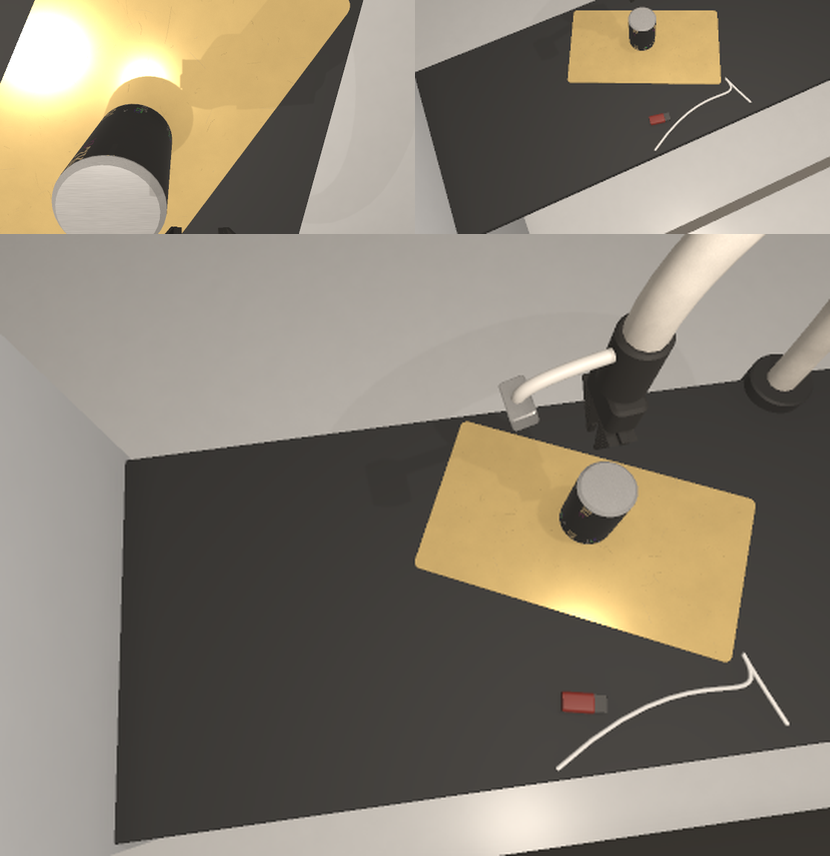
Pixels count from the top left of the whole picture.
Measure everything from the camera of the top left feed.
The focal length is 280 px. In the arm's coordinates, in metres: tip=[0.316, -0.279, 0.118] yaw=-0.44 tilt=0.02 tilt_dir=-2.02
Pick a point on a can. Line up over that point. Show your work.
Can: pixel (117, 183)
Where the gripper would land: (191, 132)
Offset right in the picture ~ -0.048 m
Offset up in the picture ~ 0.014 m, ignoring height (the point only appears below the landing spot because of the viewpoint)
Picture right, in the arm's axes = (cos(yaw), sin(yaw)) = (cos(-0.44), sin(-0.44)) = (0.905, -0.426)
Picture up, in the arm's axes = (-sin(yaw), cos(yaw)) = (0.426, 0.905)
Move = offset right * picture right + offset up * picture up = -0.048 * (0.905, -0.426) + 0.014 * (0.426, 0.905) = (-0.037, 0.033) m
Goal = tip + move = (0.316, -0.279) + (-0.037, 0.033) = (0.279, -0.246) m
Length of the move = sqrt((-0.037)**2 + 0.033**2) = 0.050 m
Lined up before moving (within 0.02 m)? 0.050 >= 0.02, so no
